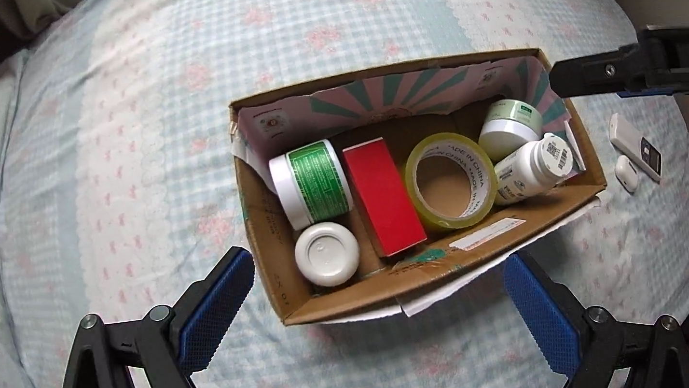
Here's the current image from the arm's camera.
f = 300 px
1. To increase the gap between the green-labelled jar near x=313, y=182 and the pale green jar near x=511, y=122 by moving only the green-labelled jar near x=313, y=182, do I sweep it left or right in the image?
left
2. Is less or more of the white bottle near x=532, y=170 found on the photo's right half than on its left half?
more
3. Suppose the picture is rotated 270 degrees counterclockwise. Is the tape roll then in the bottom or top half?
bottom
4. If a cursor that belongs on the white-lidded jar near x=327, y=255 sat on the white remote instead, which way would it be off, right or left?
right
5. Trimming the image from the bottom edge upward, which of the tape roll or the white-lidded jar near x=327, y=255 stays visible longer?
the tape roll
6. Would shifting the tape roll a little to the left in the picture bring it closer to the white-lidded jar near x=327, y=255 there?
yes
